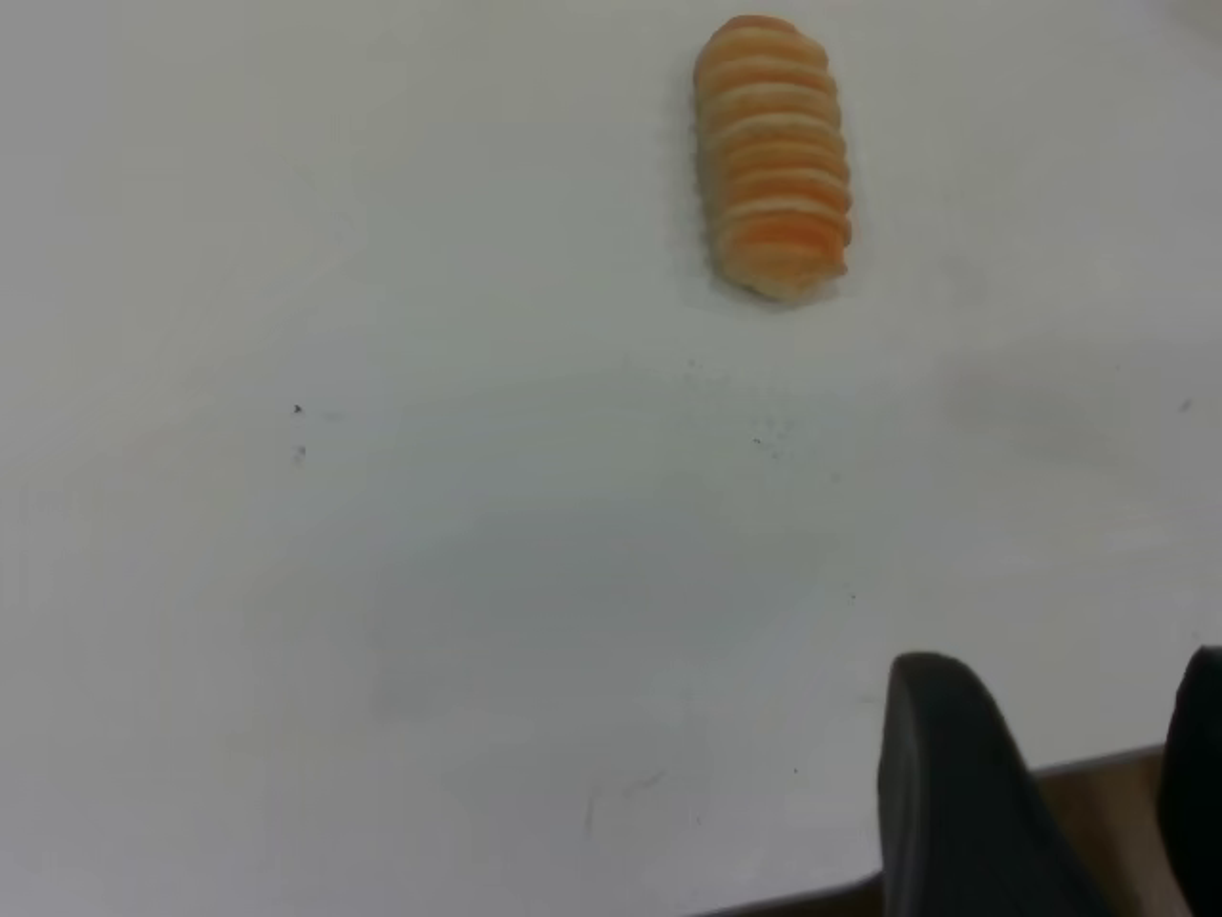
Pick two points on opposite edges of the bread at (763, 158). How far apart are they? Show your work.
Real size ~ 6.3 cm
Edges: (702, 163), (844, 153)
Size in the image = sqrt((844 - 702)**2 + (163 - 153)**2) = 142 px
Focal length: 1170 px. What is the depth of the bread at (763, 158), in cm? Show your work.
Distance = focal length * real size / size in the image = 1170 * 6.3 / 142 = 51.9 cm
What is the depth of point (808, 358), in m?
0.503
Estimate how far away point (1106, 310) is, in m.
0.513
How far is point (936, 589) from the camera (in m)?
0.457
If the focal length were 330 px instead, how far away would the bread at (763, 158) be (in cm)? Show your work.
Distance = focal length * real size / size in the image = 330 * 6.3 / 142 = 14.6 cm
